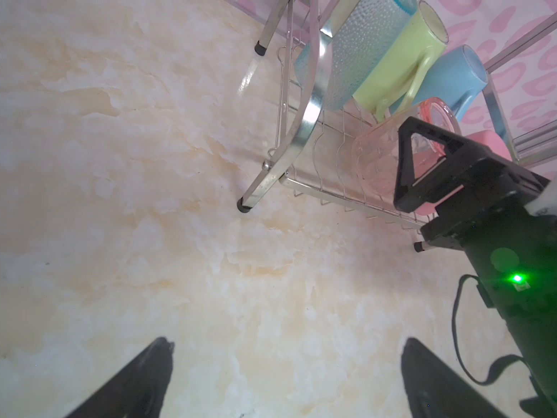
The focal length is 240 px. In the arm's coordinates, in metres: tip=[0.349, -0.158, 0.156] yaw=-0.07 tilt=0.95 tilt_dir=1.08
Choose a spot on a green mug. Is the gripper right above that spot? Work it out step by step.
Green mug: pixel (397, 76)
Where the gripper would land: (199, 333)
Gap right in the picture: about 0.180 m
Gap up in the picture: about 0.267 m
Picture right, in the arm's axes = (cos(yaw), sin(yaw)) = (cos(-0.07), sin(-0.07)) = (0.998, -0.070)
Picture up, in the arm's axes = (-sin(yaw), cos(yaw)) = (0.070, 0.998)
Move = gap right * picture right + gap up * picture up = 0.180 * (0.998, -0.070) + 0.267 * (0.070, 0.998) = (0.198, 0.254) m
New position = tip + move = (0.349, -0.158) + (0.198, 0.254) = (0.547, 0.096) m
Length of the move = sqrt(0.198^2 + 0.254^2) = 0.322 m
Lined up (within 0.02 m)? 0.322 >= 0.02, so no
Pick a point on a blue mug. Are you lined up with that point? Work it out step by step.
Blue mug: pixel (456, 78)
Where the gripper would land: (199, 333)
Gap right in the picture: about 0.255 m
Gap up in the picture: about 0.275 m
Picture right, in the arm's axes = (cos(yaw), sin(yaw)) = (cos(-0.07), sin(-0.07)) = (0.998, -0.070)
Picture up, in the arm's axes = (-sin(yaw), cos(yaw)) = (0.070, 0.998)
Move = gap right * picture right + gap up * picture up = 0.255 * (0.998, -0.070) + 0.275 * (0.070, 0.998) = (0.274, 0.257) m
New position = tip + move = (0.349, -0.158) + (0.274, 0.257) = (0.623, 0.099) m
Length of the move = sqrt(0.274^2 + 0.257^2) = 0.376 m
Lined up (within 0.02 m)? 0.376 >= 0.02, so no
